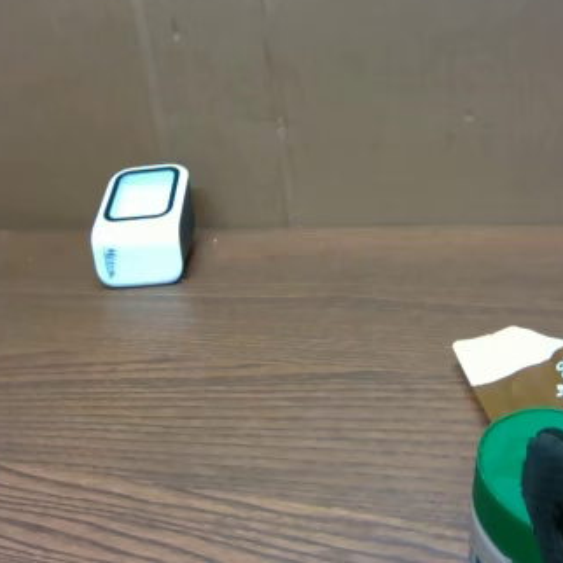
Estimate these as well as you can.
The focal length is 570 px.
| lateral correction for the green lid located at (499, 502) | right |
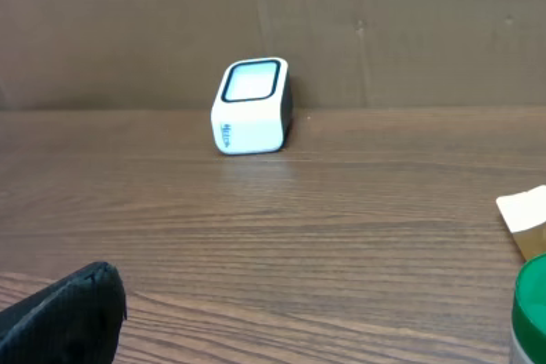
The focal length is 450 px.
| lateral correction for the green lid located at (532, 324) | right |
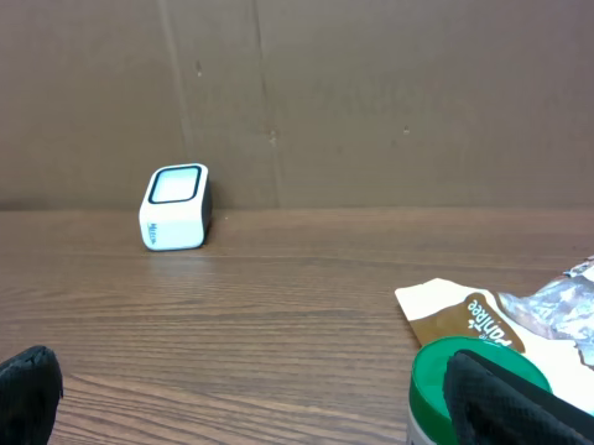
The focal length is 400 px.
| lateral correction for the green lid located at (427, 402) | right |
